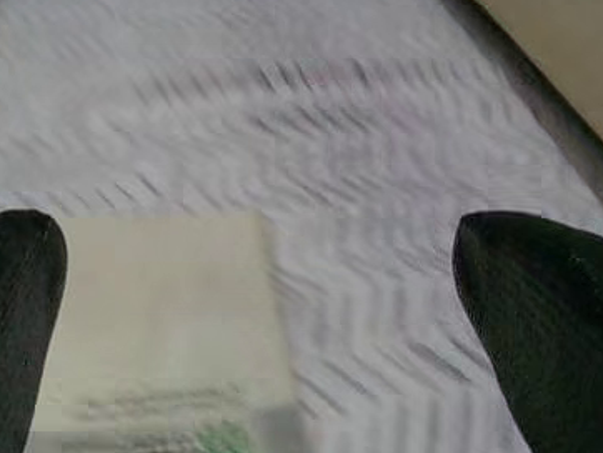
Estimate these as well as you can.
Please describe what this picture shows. The picture is a blurry view of two black gripper fingers over a pale, streaked surface, with a cream rectangular object bearing a green mark at the lower left.
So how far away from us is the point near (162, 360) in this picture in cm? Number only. 35.1
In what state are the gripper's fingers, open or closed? Open, with a gap between them
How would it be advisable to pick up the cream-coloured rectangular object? Grip it gently by its opposite edges so as not to bend or crush it.
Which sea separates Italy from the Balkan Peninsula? The Adriatic Sea
